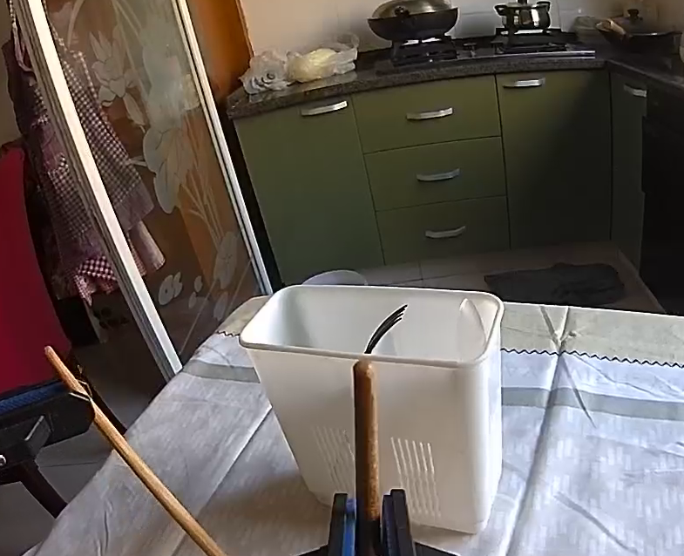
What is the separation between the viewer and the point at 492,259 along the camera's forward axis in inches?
76.52

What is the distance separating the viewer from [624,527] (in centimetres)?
29.3

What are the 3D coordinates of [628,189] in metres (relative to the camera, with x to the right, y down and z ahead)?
(0.941, -0.333, 1.602)

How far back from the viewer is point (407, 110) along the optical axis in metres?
1.688

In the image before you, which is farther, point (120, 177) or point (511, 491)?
point (120, 177)

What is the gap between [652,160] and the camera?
1.356m

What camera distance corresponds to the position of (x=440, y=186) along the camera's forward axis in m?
1.813

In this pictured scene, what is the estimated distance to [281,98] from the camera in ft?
5.547

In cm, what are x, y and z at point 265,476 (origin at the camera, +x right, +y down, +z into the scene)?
(-6.3, 15.8, 40.9)

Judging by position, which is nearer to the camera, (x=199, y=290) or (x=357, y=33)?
(x=199, y=290)

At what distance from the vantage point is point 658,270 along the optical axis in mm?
1447

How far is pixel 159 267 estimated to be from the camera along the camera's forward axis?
3.799ft

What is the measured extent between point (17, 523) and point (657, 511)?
175.6cm

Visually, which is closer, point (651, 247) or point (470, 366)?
point (470, 366)

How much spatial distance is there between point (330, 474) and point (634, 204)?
1607mm

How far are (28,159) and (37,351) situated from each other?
1.557 feet

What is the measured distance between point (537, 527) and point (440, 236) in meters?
1.642

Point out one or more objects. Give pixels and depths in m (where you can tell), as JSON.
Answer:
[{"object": "stove", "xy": [470, 43], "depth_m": 1.848}, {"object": "green-and-white checked cloth", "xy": [626, 454], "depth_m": 0.344}, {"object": "light wooden chopstick", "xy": [156, 484]}, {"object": "dark wooden chopstick", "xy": [367, 437], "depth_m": 0.128}, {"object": "black fork", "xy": [389, 323], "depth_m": 0.315}, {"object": "glass sliding door", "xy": [104, 95]}]
